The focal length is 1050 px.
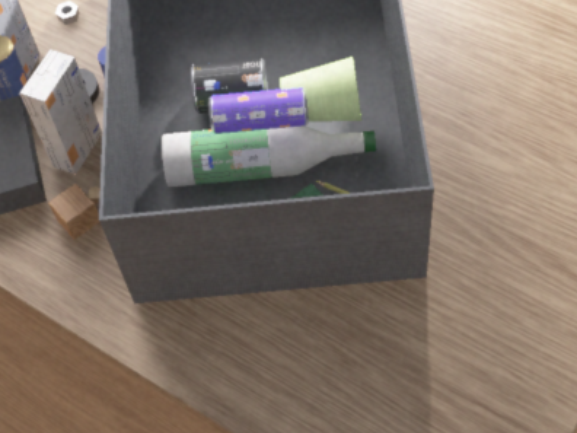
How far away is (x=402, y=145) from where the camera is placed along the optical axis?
154.5cm

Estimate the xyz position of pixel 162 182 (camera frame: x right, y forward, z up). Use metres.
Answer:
(-0.185, 1.539, 0.049)

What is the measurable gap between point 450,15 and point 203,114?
0.43 metres

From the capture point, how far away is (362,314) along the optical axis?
55.47 inches

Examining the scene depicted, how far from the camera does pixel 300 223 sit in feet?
4.24

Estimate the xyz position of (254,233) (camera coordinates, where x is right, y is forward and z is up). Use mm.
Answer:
(-42, 1305, -22)

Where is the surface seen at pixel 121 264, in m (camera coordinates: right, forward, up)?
(-0.214, 1.348, -0.062)

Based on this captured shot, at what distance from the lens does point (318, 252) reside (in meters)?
1.35

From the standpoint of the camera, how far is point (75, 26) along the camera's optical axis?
171.9 centimetres

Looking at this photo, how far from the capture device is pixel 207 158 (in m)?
1.47

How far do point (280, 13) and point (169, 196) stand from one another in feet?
1.25

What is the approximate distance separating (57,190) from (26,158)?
67mm

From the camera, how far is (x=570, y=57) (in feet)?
5.29

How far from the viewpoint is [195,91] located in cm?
154.3

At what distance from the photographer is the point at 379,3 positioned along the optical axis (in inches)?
66.68
